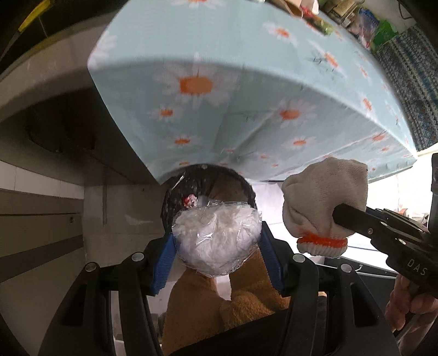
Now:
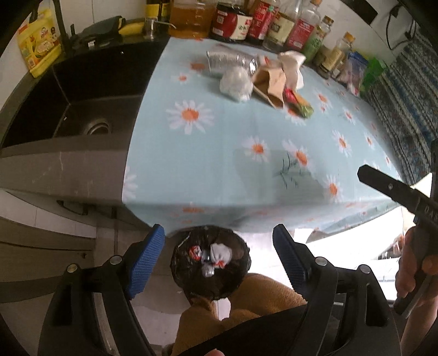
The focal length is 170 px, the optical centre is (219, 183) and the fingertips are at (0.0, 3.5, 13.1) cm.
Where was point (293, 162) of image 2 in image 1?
[324, 59]
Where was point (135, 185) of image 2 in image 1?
[112, 45]
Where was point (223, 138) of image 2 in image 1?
[239, 15]
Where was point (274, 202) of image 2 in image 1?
[313, 84]
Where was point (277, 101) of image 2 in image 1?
[296, 10]
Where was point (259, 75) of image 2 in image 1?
out of view
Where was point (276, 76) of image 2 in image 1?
out of view
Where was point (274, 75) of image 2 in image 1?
out of view
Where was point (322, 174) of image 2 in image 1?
[354, 85]
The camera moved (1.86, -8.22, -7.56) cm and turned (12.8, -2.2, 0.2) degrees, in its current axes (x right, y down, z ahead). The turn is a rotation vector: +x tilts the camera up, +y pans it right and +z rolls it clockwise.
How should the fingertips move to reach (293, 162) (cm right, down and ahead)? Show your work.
In image 1: (324, 59)
Lens distortion: too large to triangulate
Depth ≈ 22.6 cm
Right of the camera ≈ 10.6 cm
Down from the camera ≈ -2.9 cm
Offset = (right, down, depth) - fingertips = (10.6, -2.9, 22.6) - (0.0, 3.5, 13.1) = (10.6, -6.4, 9.5) cm
Between the fingers? no
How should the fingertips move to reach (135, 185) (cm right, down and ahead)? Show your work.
In image 1: (112, 45)
Lens distortion: too large to triangulate
Depth ≈ 16.9 cm
Right of the camera ≈ -9.3 cm
Down from the camera ≈ 0.3 cm
Offset = (right, down, depth) - fingertips = (-9.3, 0.3, 16.9) - (0.0, 3.5, 13.1) = (-9.3, -3.2, 3.8) cm
Between the fingers? no
